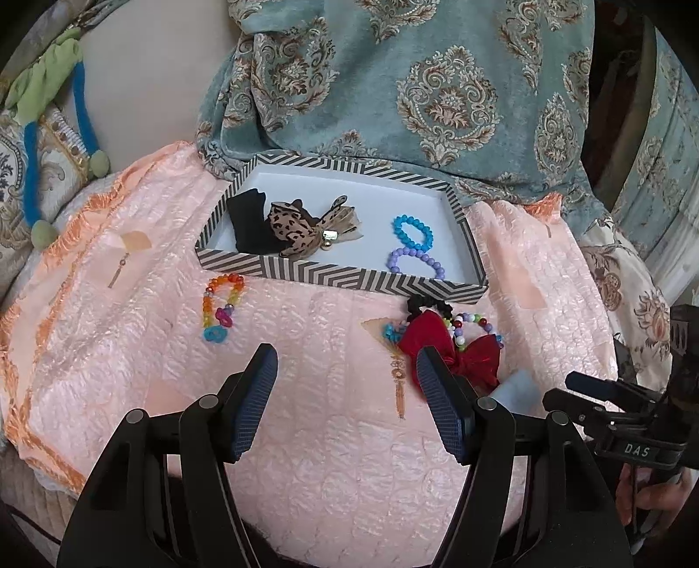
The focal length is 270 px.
- Tell me how far it is between the surface at [393, 417] and the surface at [344, 142]. Reply in plain English.
- Close to 440 mm.
- Tell me how far it is between the surface at [513, 170] and the surface at [271, 302]. Reply in plain English.
- Close to 528 mm.
- Tell me how far it is between the surface at [268, 100] and the surface at [169, 186]. Reply in plain English.
- Close to 225 mm.
- Depth estimate for the surface at [169, 186], please. Reply in plain English.
- 369 mm or so.
- What's the camera's distance to the surface at [253, 476]? Reply in plain English.
- It's 161 mm away.
- Does the surface at [513, 170] appear closer to the camera than the surface at [393, 417] in this picture?
- no
- If I'm looking through this camera, how far away is the surface at [268, 100]? Reply in plain English.
- Somewhere near 370 mm.
- Compute the depth of the surface at [271, 302] in camera coordinates. Reply in plain English.
- It's roughly 264 mm from the lens.
